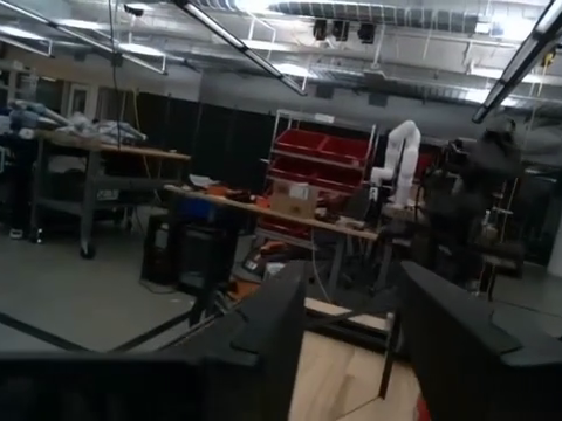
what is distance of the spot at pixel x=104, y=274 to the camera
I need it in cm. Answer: 324.1 centimeters
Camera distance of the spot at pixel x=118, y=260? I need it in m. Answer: 3.626 meters
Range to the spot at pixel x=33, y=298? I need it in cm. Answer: 260.7 centimeters
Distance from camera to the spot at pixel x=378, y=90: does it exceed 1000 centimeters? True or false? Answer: false
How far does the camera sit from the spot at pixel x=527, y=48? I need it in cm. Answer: 256.2 centimeters
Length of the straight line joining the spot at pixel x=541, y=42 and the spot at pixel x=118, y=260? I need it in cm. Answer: 381.5 centimeters
